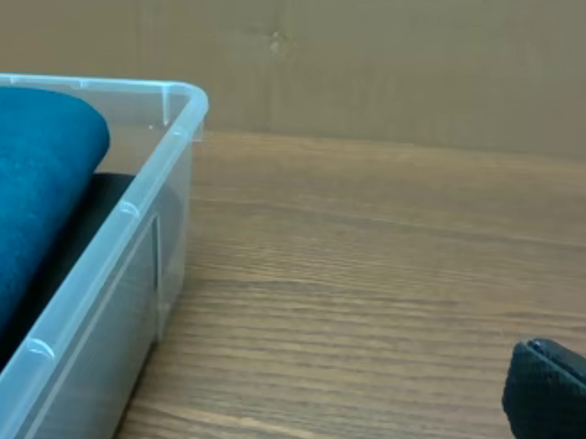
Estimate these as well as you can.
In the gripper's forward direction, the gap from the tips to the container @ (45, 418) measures 54 millimeters.
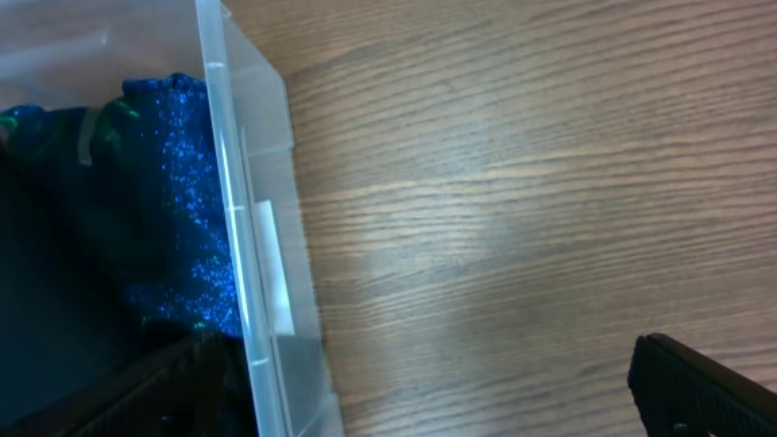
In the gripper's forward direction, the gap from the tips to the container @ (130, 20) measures 233 millimeters.
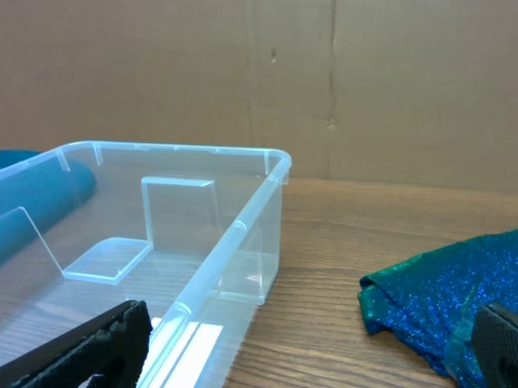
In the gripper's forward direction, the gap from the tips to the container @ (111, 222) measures 319 millimeters.
